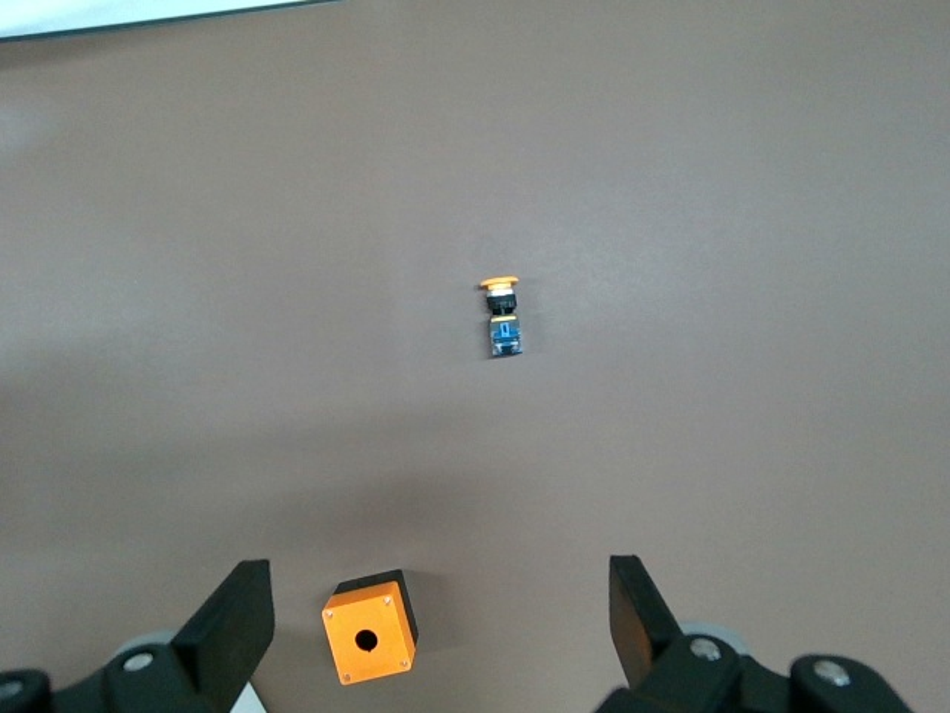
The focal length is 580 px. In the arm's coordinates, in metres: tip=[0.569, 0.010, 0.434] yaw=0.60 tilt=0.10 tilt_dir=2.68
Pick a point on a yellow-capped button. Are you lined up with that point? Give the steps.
Yellow-capped button: pixel (502, 309)
Spot straight below the gripper: (485, 404)
Offset right in the image ≈ 0.019 m
Offset up in the image ≈ 0.096 m
Image right, in the arm's axes = (cos(yaw), sin(yaw)) = (cos(0.60), sin(0.60)) = (0.825, 0.565)
Image up, in the arm's axes = (-sin(yaw), cos(yaw)) = (-0.565, 0.825)
Move = offset right * image right + offset up * image up = 0.019 * (0.825, 0.565) + 0.096 * (-0.565, 0.825) = (-0.039, 0.090) m
New position = tip + move = (0.569, 0.010) + (-0.039, 0.090) = (0.530, 0.100) m
Length of the move = sqrt((-0.039)^2 + 0.090^2) = 0.098 m
Lined up (within 0.02 m)? 0.098 >= 0.02, so no
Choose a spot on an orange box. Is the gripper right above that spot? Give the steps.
Orange box: pixel (367, 627)
Spot straight below the gripper: (485, 404)
Offset right in the image ≈ -0.113 m
Offset up in the image ≈ -0.208 m
Image right, in the arm's axes = (cos(yaw), sin(yaw)) = (cos(0.60), sin(0.60)) = (0.825, 0.565)
Image up, in the arm's axes = (-sin(yaw), cos(yaw)) = (-0.565, 0.825)
Move = offset right * image right + offset up * image up = -0.113 * (0.825, 0.565) + (-0.208) * (-0.565, 0.825) = (0.024, -0.235) m
New position = tip + move = (0.569, 0.010) + (0.024, -0.235) = (0.593, -0.225) m
Length of the move = sqrt(0.024^2 + (-0.235)^2) = 0.236 m
Lined up (within 0.02 m)? 0.236 >= 0.02, so no
